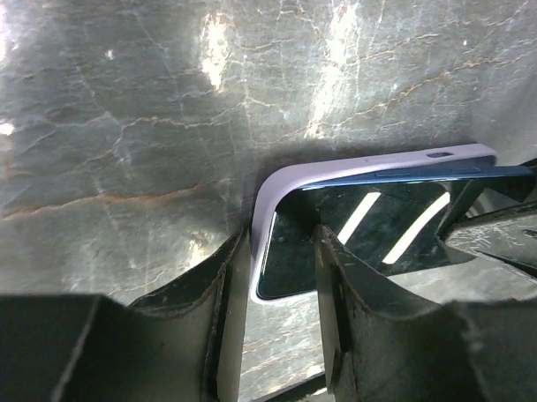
Q: Relative to the gripper, how far over to the left or right is the phone at x=385, y=214 in centimetres? A rough figure will do.
A: 5 centimetres right
Q: whats the distance gripper tips -> the lilac case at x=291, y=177
Use centimetres. A rough figure will do.
A: 3 centimetres
Q: Tell me the distance from the viewpoint to the phone at x=385, y=214. Use centimetres. A rough figure will do.
A: 16 centimetres
